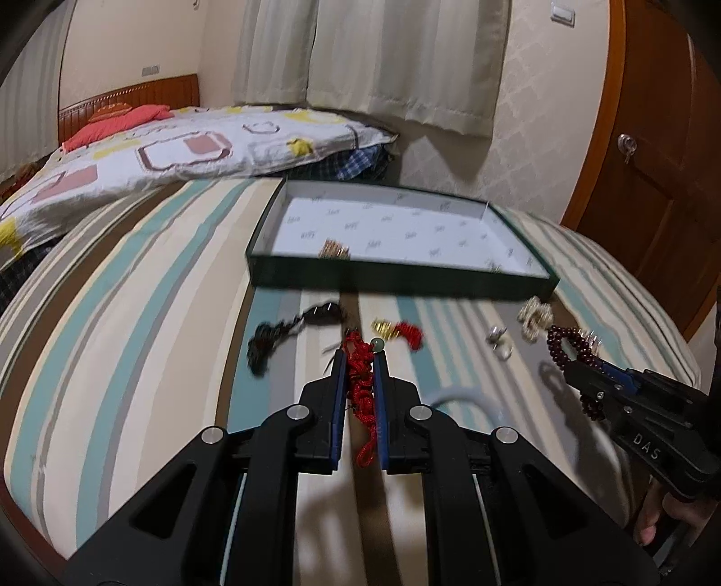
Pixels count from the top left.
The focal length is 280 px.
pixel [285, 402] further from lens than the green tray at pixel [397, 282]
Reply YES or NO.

NO.

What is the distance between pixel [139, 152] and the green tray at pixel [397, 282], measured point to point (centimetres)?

73.6 centimetres.

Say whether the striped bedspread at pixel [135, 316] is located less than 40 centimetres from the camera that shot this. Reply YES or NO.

YES.

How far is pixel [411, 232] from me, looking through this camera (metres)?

0.355 metres.

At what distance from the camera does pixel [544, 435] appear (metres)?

0.151 metres.

